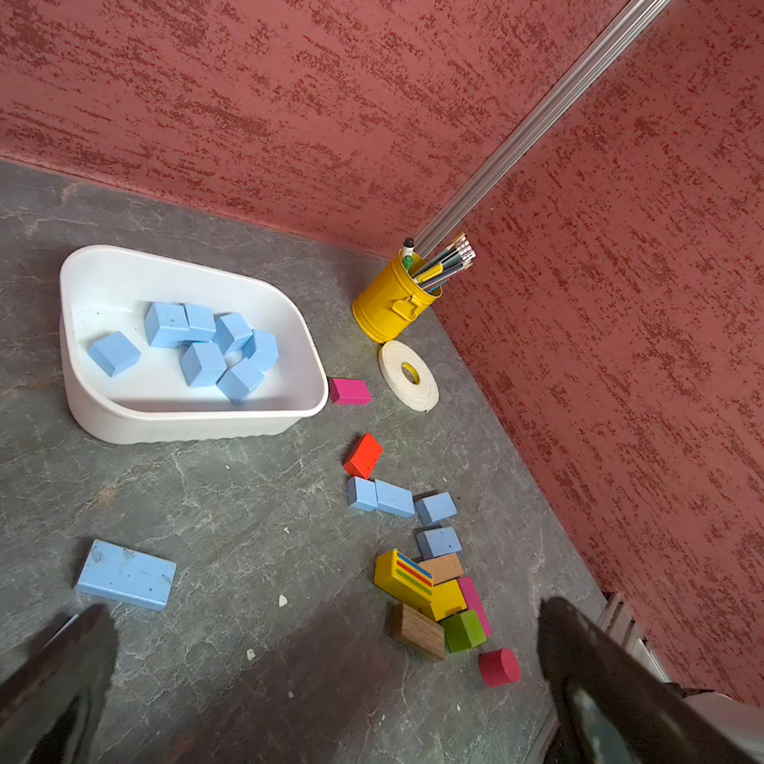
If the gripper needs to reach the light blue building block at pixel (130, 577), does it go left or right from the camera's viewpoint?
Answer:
left
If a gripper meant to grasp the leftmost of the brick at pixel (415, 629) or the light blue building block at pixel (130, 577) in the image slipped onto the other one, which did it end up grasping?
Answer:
the brick
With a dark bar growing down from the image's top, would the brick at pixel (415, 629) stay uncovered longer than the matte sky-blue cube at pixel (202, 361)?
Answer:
yes
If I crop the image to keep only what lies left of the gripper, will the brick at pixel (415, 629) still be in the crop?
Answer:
no
